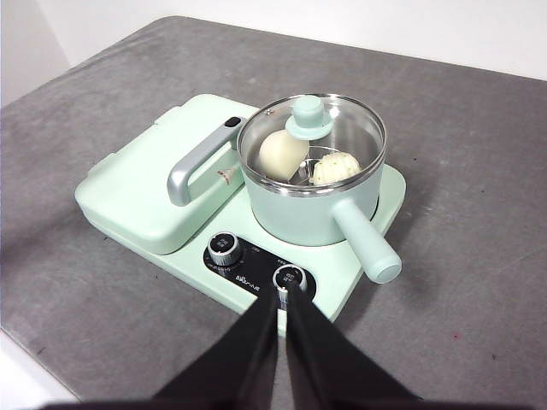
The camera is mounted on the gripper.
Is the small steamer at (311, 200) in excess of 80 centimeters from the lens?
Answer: Nope.
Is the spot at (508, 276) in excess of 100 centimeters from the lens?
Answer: Nope.
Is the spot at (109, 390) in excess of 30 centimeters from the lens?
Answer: Yep.
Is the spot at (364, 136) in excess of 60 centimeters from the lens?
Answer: Nope.
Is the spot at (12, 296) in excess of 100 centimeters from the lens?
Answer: Nope.
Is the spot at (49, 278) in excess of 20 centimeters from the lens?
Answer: Yep.
